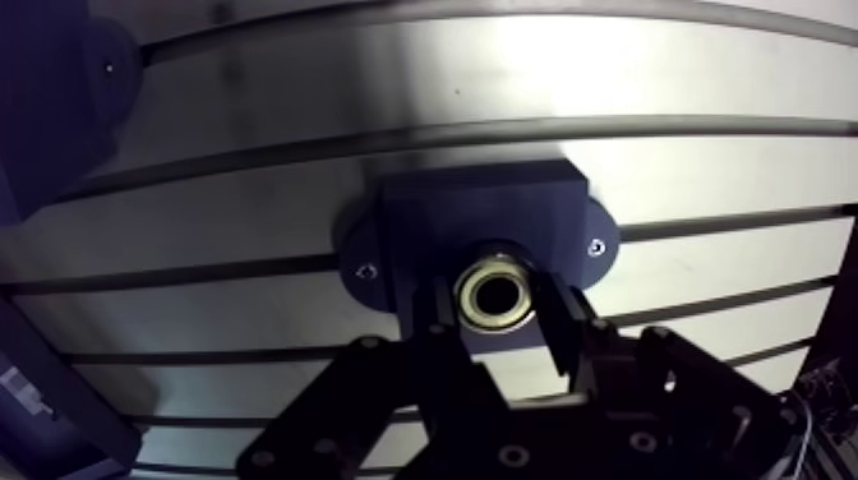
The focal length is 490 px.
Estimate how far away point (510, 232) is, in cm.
17.8
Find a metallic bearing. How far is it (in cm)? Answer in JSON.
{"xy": [498, 294], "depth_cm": 18.1}
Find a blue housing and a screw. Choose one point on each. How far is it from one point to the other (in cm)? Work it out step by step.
Blue housing: at (479, 211), depth ≈ 17.3 cm
Screw: at (368, 271), depth ≈ 20.1 cm
Gap across the image ≈ 4.8 cm
Depth gap = 20.1 − 17.3 = 2.8 cm
Total distance = √(gap across the image² + depth gap²) = √(4.8² + 2.8²) = 5.6 cm
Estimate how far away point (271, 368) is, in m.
0.236
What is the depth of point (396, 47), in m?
0.167
